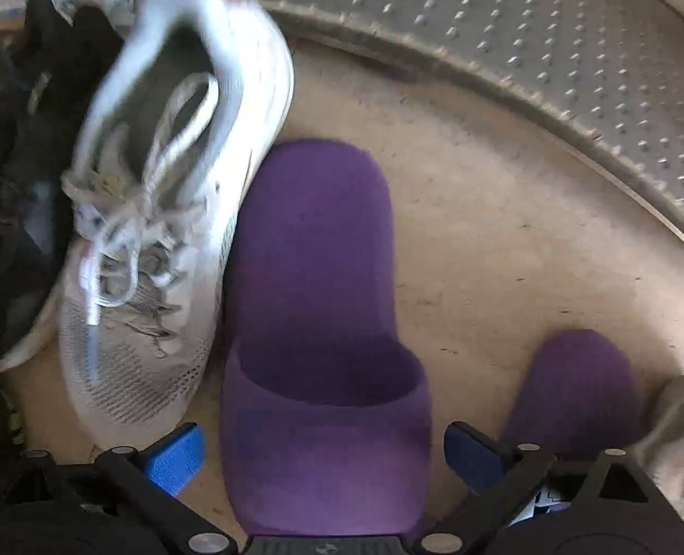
Which is closer to the camera if you compare point (x=329, y=334) and point (x=630, y=328)? Answer: point (x=329, y=334)
Could you check which is nearer to the camera, point (x=590, y=370) or point (x=153, y=84)? Answer: point (x=153, y=84)
the depth at point (x=168, y=124)? Answer: 123 mm
Give the depth of point (x=96, y=56) relative to the camera. Answer: 147 mm
How far is point (x=632, y=174) from where the picture was taken? Answer: 178 mm
Estimate the real-world distance between point (x=630, y=328) and point (x=96, y=56). Answer: 337 mm
